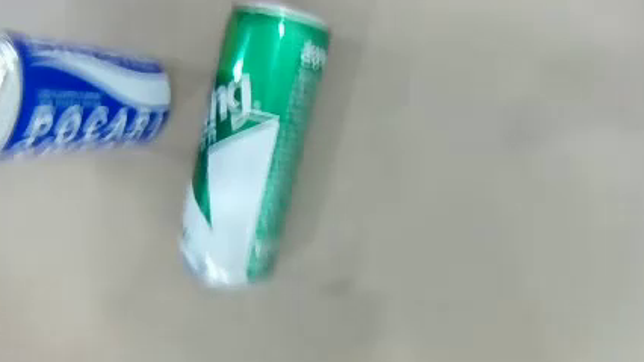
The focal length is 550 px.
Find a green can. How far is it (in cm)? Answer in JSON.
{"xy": [272, 55], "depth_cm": 23.4}
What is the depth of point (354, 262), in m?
0.302
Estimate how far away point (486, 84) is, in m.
0.269
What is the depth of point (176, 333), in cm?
33.1
